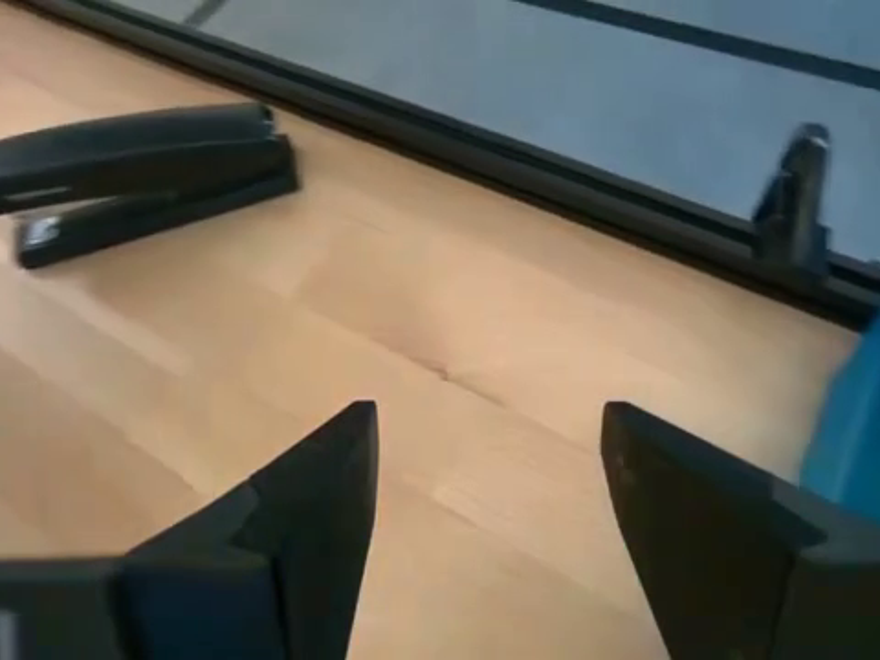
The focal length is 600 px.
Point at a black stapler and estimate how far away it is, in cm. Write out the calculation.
Location: (164, 167)
Opposite edges: (112, 118), (141, 235)
Apparent size = √((141 − 112)² + (235 − 118)²) = 121 px
Real size ≈ 5.9 cm
Distance from the camera = focal length × real size ÷ apparent size = 600 × 5.9 ÷ 121 = 29.3 cm
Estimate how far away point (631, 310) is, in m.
0.263
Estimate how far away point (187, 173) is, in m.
0.295
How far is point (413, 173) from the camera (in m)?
0.313
